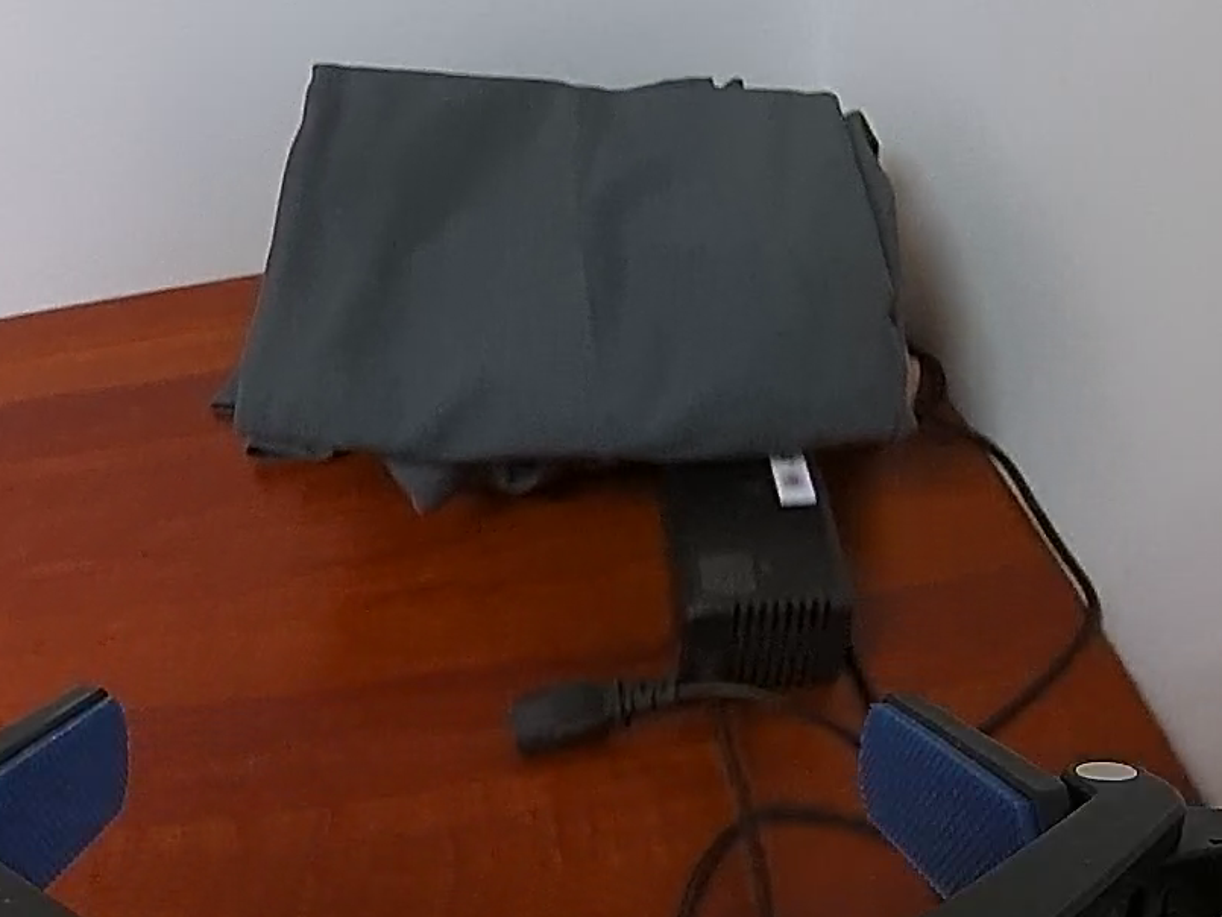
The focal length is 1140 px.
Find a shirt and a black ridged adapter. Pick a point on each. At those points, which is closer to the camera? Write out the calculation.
Shirt: pixel (577, 264), depth ≈ 44.6 cm
Black ridged adapter: pixel (752, 576), depth ≈ 38.9 cm
Depths: 38.9 < 44.6
Closer to the camera: black ridged adapter
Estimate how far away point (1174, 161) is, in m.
0.358
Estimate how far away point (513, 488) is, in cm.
45.5
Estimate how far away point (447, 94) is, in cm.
49.0
